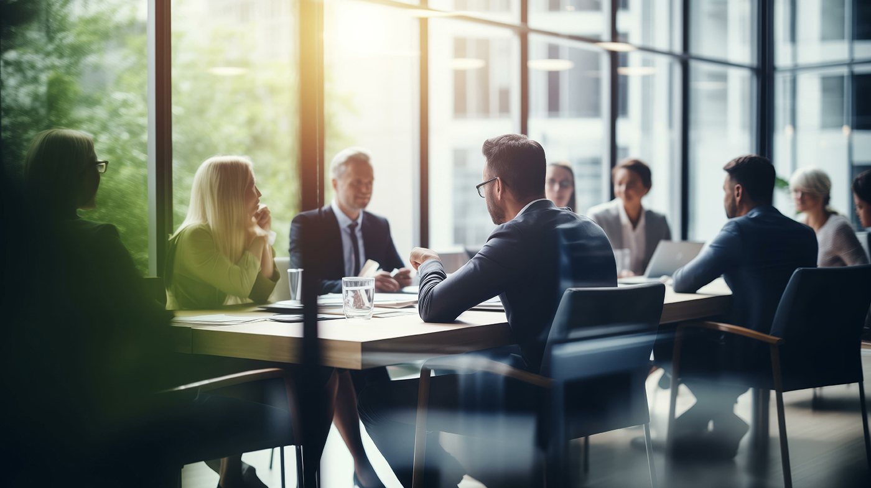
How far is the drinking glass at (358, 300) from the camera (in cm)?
226.4
